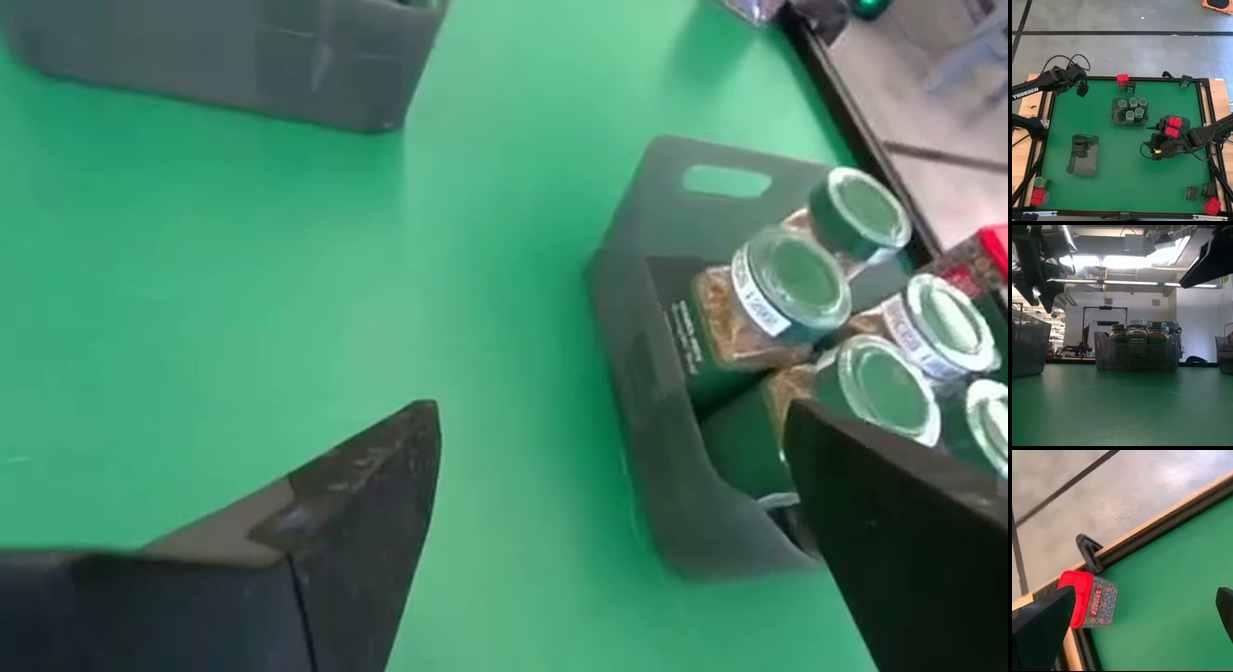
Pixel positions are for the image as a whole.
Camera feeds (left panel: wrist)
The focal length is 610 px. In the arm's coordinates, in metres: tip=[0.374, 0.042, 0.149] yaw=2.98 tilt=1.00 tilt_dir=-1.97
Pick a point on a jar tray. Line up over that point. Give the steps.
Jar tray: pixel (674, 422)
Spot straight below the gripper: (444, 597)
Offset right in the image ≈ 0.081 m
Offset up in the image ≈ 0.066 m
Image right, in the arm's axes = (cos(yaw), sin(yaw)) = (cos(2.98), sin(2.98)) = (-0.987, 0.161)
Image up, in the arm's axes = (-sin(yaw), cos(yaw)) = (-0.161, -0.987)
Move = offset right · image right + offset up · image up = 0.081 · (-0.987, 0.161) + 0.066 · (-0.161, -0.987) = (-0.091, -0.052) m
Target = tip + move = (0.374, 0.042) + (-0.091, -0.052) = (0.283, -0.010) m
Distance to move = √((-0.091)² + (-0.052)²) = 0.105 m
Lined up to begin with (within 0.02 m)? 0.105 ≥ 0.02, so no
